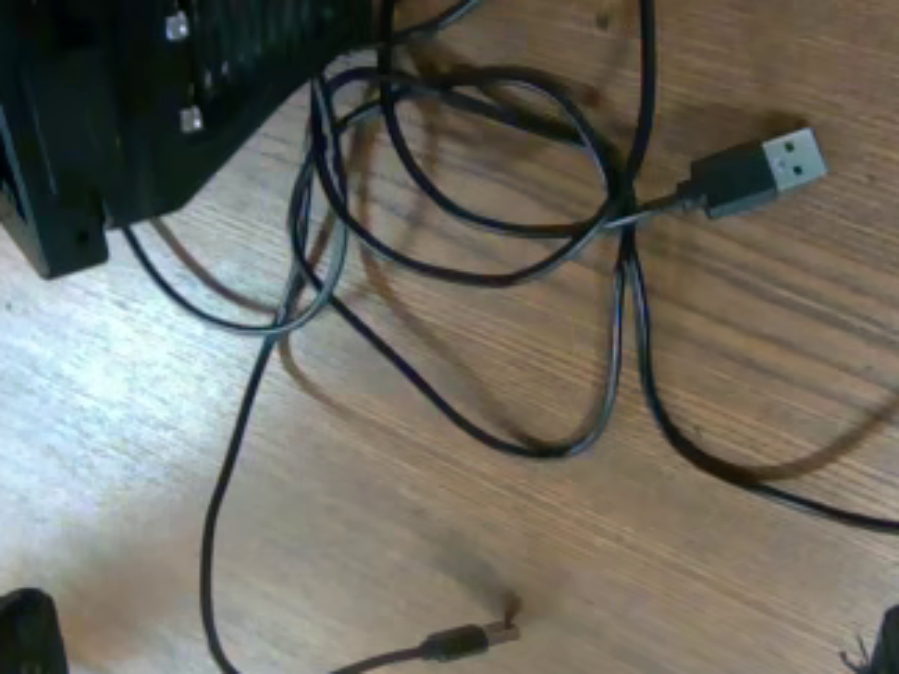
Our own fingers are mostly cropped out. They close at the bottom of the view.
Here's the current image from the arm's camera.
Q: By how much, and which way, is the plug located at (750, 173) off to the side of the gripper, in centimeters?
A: The lateral offset of the plug located at (750, 173) from the gripper fingertips is 6.6 centimeters to the right.
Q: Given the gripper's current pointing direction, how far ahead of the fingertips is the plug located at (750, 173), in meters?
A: To be level with the plug located at (750, 173), the gripper must still advance 0.143 meters.
